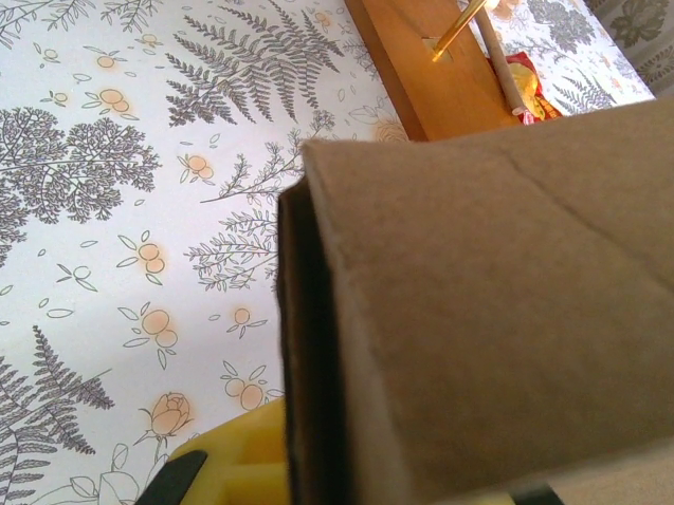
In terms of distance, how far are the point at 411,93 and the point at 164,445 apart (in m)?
0.286

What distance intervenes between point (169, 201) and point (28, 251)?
70 mm

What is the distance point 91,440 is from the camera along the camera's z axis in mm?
178

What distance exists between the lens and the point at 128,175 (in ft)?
0.736

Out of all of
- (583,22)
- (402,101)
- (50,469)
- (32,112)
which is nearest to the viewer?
(50,469)

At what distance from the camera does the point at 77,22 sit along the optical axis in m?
0.243

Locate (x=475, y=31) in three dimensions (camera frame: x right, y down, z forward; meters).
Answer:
(0.136, -0.217, 0.400)

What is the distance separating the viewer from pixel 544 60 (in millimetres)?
469

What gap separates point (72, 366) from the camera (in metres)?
0.184

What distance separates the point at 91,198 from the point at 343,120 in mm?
175

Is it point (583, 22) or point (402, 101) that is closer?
point (402, 101)

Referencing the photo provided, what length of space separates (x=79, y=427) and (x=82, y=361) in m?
0.028

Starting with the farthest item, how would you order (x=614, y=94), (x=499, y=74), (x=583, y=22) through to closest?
(x=583, y=22)
(x=614, y=94)
(x=499, y=74)

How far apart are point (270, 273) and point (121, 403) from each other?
3.85 inches

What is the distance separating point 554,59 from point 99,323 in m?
0.535

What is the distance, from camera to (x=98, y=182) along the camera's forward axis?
21.6cm

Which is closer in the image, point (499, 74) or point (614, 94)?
point (499, 74)

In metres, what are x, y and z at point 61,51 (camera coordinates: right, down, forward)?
(-0.156, -0.114, 0.233)

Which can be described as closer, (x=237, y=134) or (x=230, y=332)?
(x=230, y=332)

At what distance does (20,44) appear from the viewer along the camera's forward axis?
8.83 inches

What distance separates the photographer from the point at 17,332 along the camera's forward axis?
0.180 m

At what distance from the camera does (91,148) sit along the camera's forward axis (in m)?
0.221

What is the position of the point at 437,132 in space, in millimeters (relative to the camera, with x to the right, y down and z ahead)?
(78, -93, 318)
